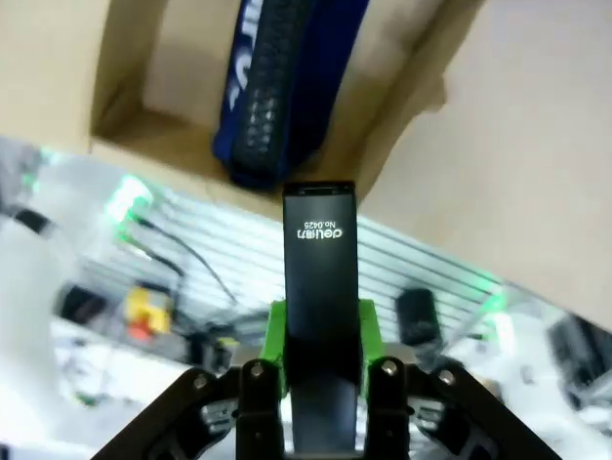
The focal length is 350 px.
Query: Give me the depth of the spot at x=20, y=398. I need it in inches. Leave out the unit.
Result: 7.6
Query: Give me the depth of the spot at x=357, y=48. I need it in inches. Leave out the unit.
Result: 9.2
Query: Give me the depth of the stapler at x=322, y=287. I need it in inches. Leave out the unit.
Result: 5.3
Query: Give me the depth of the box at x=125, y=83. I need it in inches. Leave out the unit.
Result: 8.4
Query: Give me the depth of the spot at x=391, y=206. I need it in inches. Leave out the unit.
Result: 12.8
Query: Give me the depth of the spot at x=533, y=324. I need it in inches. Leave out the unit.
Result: 22.6
